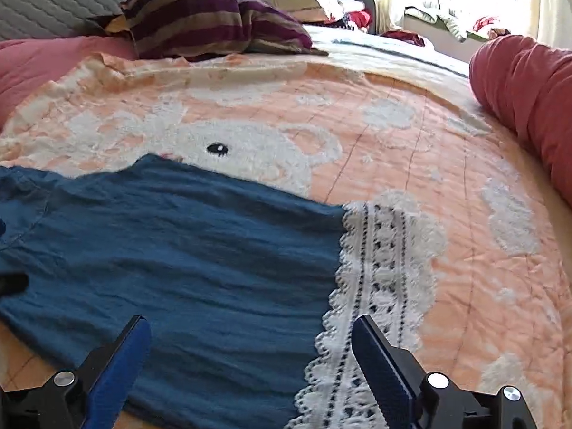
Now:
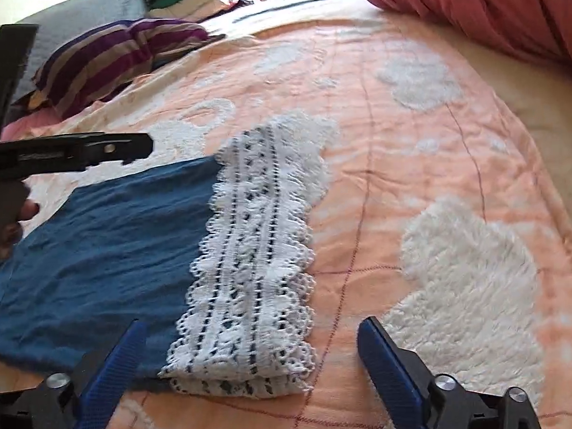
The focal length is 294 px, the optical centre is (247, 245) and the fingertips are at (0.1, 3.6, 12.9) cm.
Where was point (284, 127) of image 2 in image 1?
[414, 224]
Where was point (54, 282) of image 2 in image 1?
[109, 267]
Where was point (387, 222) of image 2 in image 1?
[473, 360]
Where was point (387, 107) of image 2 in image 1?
[484, 234]
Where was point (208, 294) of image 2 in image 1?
[330, 375]
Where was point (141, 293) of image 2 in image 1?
[249, 349]
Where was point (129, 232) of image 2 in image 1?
[224, 252]
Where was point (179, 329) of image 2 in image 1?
[298, 405]
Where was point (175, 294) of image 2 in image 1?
[287, 363]
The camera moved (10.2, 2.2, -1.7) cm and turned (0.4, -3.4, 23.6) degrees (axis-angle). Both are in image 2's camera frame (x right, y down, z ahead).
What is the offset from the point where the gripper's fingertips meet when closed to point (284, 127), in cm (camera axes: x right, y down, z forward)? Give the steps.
In image 1: (414, 224)
Lens distortion: too large to triangulate
Estimated depth ≈ 22.5 cm
Right of the camera ≈ 3.0 cm
Down from the camera ≈ -9.7 cm
From the fingertips = (right, down, depth) - fingertips = (3.0, -9.7, 22.5) - (0.1, 3.6, 12.9) = (2.9, -13.3, 9.6) cm
If I closed now, would that point be between the fingertips? no
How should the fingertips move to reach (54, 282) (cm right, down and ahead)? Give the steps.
In image 1: (109, 267)
Lens distortion: too large to triangulate
Estimated depth ≈ 22.9 cm
Right of the camera ≈ -18.1 cm
Down from the camera ≈ 3.4 cm
From the fingertips = (right, down, depth) - fingertips = (-18.1, 3.4, 22.9) - (0.1, 3.6, 12.9) = (-18.2, -0.2, 10.0) cm
If I closed now, would that point be between the fingertips? no
